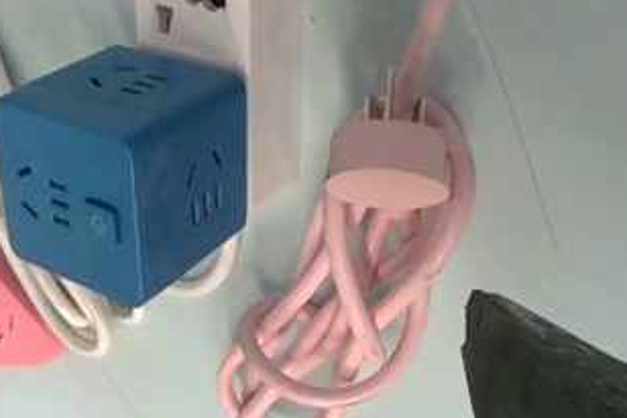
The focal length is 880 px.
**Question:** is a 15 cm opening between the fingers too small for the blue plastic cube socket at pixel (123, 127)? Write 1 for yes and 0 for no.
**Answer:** 0

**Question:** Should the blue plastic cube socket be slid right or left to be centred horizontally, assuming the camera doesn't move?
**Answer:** right

